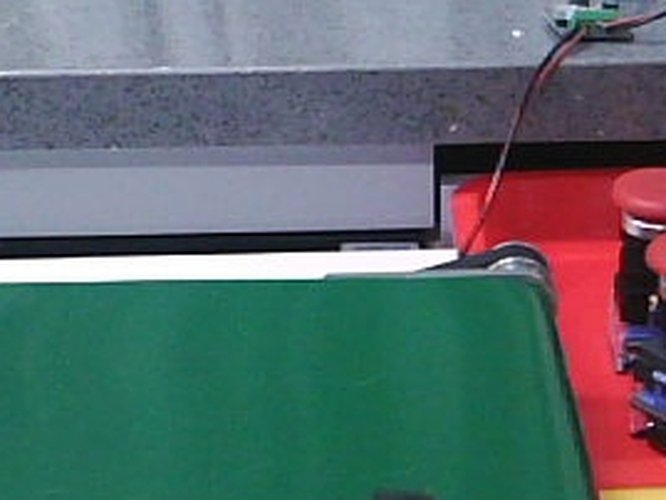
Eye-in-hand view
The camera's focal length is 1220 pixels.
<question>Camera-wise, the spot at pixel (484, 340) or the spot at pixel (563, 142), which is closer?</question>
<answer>The spot at pixel (484, 340)</answer>
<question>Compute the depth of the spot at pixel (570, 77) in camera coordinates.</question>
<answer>Approx. 55.5 centimetres</answer>
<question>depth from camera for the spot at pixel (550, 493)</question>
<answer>Approx. 30.9 centimetres</answer>
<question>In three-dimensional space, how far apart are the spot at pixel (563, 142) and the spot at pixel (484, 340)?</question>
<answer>Approx. 22.1 centimetres</answer>
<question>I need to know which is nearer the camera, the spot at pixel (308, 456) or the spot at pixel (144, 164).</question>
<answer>The spot at pixel (308, 456)</answer>
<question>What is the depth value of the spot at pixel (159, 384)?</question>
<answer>Approx. 36.4 centimetres</answer>
